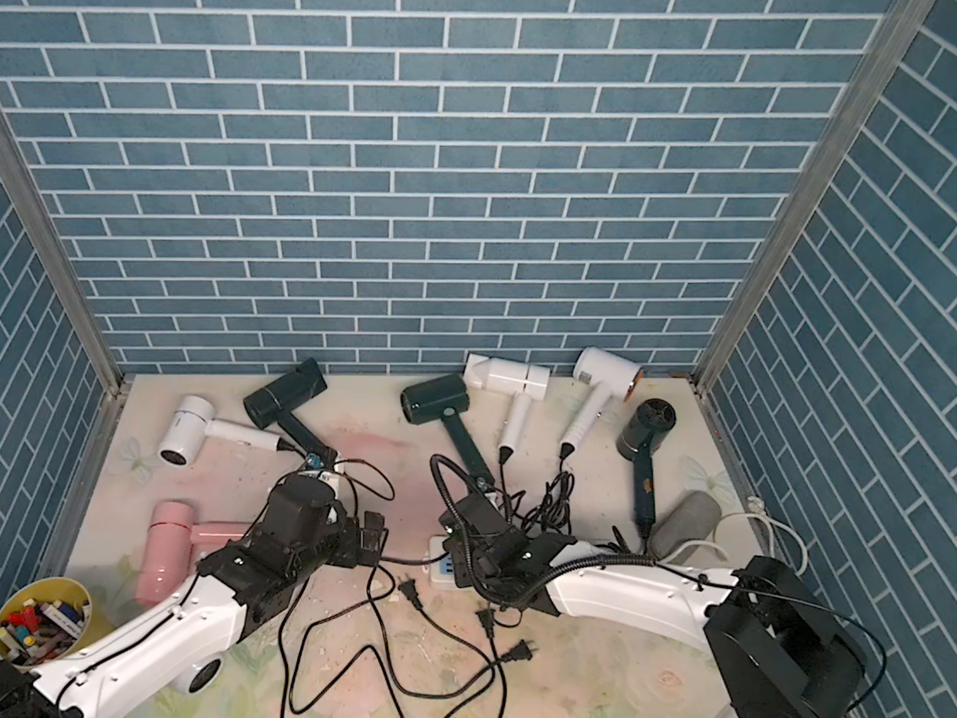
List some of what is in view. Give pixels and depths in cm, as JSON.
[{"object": "dark teal round hair dryer", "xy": [651, 418], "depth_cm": 102.7}]
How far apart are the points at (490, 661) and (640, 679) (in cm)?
21.0
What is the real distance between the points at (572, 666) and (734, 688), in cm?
42.6
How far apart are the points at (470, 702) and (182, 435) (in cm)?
63.7
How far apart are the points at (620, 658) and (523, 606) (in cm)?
33.6
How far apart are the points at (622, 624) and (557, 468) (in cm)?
53.2
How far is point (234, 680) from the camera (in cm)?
86.3
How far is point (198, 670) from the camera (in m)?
0.806
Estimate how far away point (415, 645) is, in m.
0.897
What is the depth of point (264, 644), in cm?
89.7
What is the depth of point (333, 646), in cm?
89.2
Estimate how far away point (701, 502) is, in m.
1.024
